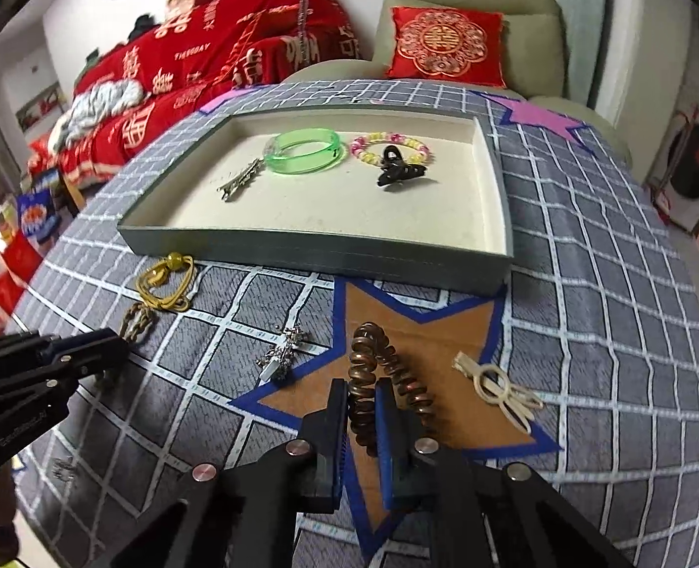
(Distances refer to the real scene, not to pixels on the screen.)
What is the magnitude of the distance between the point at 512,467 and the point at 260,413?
118 millimetres

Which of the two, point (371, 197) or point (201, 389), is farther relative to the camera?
point (371, 197)

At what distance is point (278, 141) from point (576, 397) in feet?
1.078

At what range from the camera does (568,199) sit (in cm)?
22.5

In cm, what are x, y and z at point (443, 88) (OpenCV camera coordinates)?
(15.9, -34.5, 43.2)

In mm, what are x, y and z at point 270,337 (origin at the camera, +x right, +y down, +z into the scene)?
(-44, 29, 165)

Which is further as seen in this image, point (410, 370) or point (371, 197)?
point (371, 197)

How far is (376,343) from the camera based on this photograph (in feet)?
0.413

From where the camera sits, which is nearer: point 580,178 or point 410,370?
point 410,370

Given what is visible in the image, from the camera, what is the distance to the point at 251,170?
0.262 meters

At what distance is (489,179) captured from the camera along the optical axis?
8.14 inches

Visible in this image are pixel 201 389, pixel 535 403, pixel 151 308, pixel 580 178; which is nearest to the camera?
pixel 535 403

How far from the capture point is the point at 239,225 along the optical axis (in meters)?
0.223

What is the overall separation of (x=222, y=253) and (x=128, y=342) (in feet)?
0.307

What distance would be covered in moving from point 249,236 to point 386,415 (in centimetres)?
13.0

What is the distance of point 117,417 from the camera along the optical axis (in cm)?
13.6

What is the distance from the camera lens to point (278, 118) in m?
0.316

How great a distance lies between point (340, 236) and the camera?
6.19 inches

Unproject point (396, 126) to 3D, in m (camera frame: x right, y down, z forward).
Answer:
(0.049, -0.171, 0.296)

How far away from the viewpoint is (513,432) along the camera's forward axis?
11.9 centimetres

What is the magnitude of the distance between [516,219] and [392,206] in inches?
3.91

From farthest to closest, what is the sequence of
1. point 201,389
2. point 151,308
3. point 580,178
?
point 580,178 → point 151,308 → point 201,389

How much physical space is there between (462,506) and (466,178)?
0.252 m
